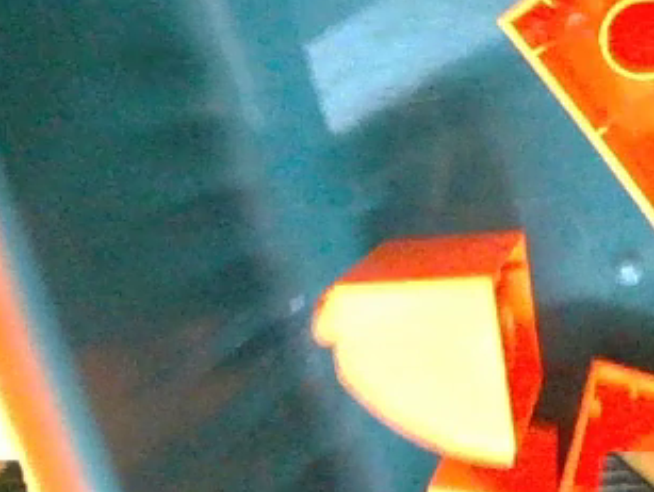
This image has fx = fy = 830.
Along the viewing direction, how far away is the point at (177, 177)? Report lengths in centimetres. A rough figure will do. Roughly 16 centimetres from the viewpoint.
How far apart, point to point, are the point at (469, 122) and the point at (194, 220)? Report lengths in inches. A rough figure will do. Best guess: 2 inches.
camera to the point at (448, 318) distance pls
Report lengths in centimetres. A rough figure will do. Roughly 14 centimetres from the viewpoint.
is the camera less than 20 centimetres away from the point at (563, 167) Yes
